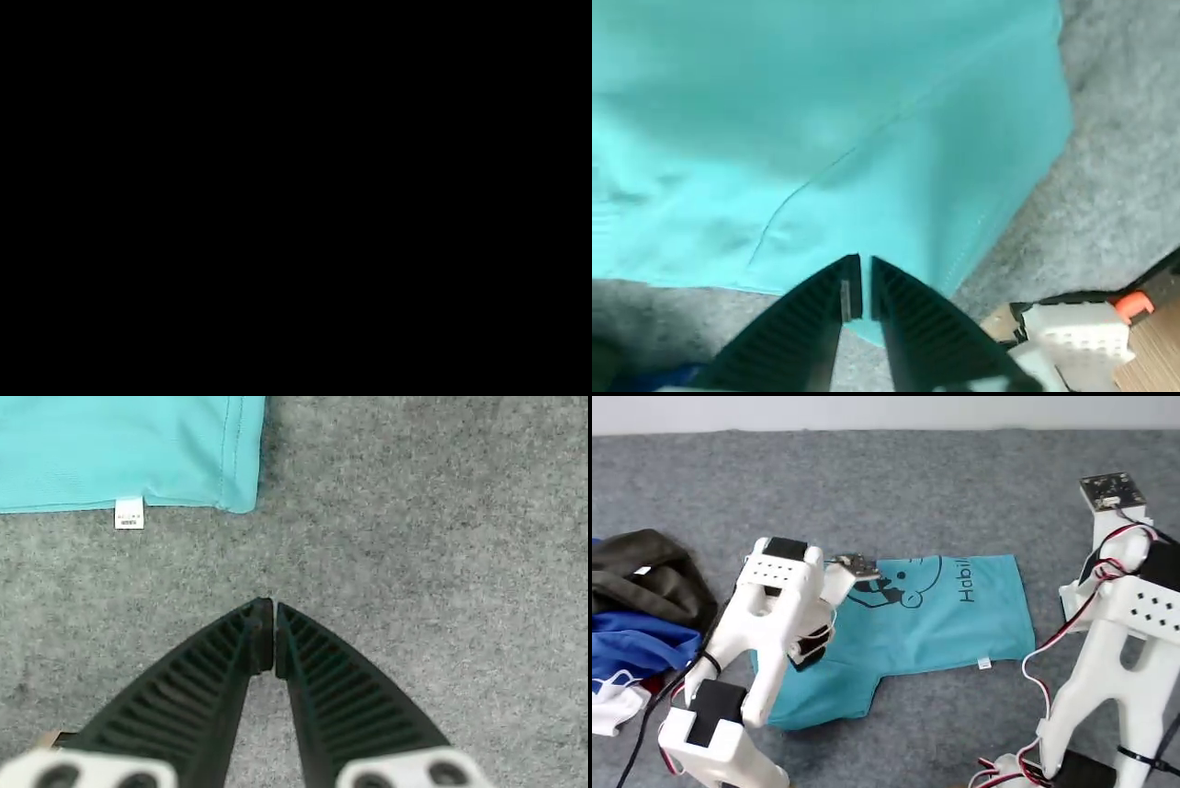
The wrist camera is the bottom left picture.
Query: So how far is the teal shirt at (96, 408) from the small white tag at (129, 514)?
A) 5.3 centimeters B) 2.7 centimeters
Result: A)
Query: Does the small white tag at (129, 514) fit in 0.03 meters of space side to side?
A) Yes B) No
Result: A)
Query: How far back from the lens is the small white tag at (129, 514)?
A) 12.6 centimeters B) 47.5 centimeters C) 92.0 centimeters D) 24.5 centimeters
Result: D)
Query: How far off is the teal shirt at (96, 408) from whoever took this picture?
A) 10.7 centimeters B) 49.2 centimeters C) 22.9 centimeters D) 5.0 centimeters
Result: C)
